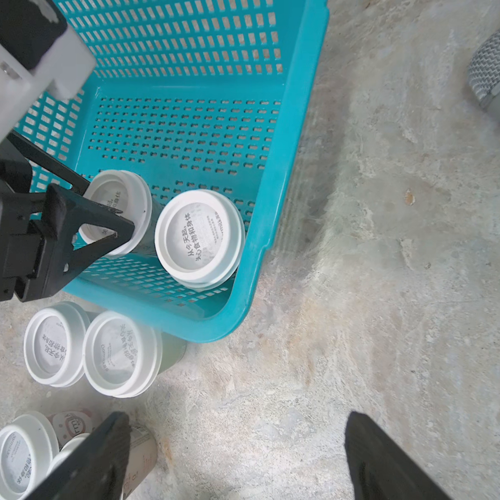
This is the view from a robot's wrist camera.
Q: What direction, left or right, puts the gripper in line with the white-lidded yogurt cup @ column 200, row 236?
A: With the gripper as reference, the white-lidded yogurt cup @ column 200, row 236 sits to the left.
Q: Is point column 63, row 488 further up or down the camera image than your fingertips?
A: Point column 63, row 488 is further down in the camera image.
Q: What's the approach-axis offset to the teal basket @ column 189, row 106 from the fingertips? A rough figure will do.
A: In the pointing direction, the distance still to close between the jaws and the teal basket is 12 inches.
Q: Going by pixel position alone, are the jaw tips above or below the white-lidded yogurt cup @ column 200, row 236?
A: In the frame, the jaw tips are below the white-lidded yogurt cup @ column 200, row 236.
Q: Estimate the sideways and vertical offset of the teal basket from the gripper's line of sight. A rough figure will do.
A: To line the gripper up with the teal basket, it should move 2 inches left and 4 inches up.
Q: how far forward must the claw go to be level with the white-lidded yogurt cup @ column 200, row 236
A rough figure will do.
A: Along the tool axis, the white-lidded yogurt cup @ column 200, row 236 sits beyond the tool tip by 6 inches.
